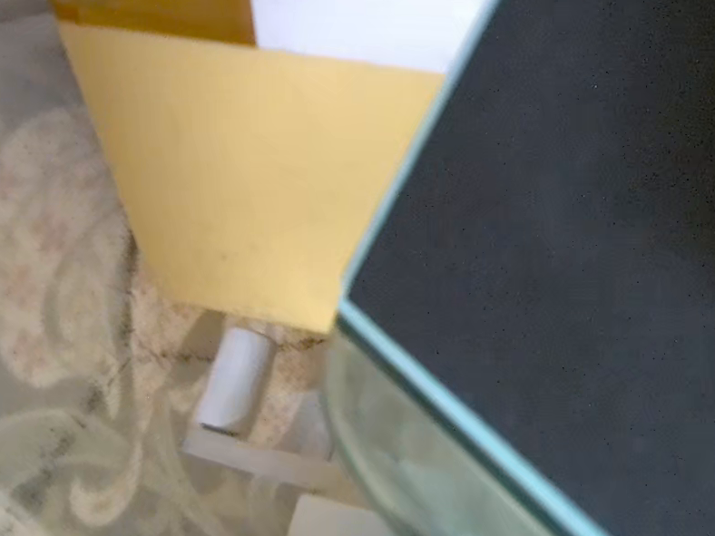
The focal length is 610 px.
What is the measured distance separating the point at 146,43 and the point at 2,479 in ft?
0.20

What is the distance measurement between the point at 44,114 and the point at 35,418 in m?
0.05

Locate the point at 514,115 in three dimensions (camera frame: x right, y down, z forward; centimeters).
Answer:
(1.4, -1.2, 5.4)

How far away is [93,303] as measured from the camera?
118 mm

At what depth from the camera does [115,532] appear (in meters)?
0.11

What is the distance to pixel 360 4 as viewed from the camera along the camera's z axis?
0.256 feet

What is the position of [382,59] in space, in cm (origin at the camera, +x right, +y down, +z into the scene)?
(0.4, -2.3, 7.9)

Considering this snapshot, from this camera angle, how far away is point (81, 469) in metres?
0.11

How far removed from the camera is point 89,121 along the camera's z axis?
4.68 inches

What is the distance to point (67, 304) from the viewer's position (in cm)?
11.4

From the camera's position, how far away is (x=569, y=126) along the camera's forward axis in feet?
0.16

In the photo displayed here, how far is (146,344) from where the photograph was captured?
0.12 metres

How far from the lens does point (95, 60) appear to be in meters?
0.10

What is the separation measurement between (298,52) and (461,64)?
0.03 m

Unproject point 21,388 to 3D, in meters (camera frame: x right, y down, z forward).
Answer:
(-0.050, 0.018, 0.105)
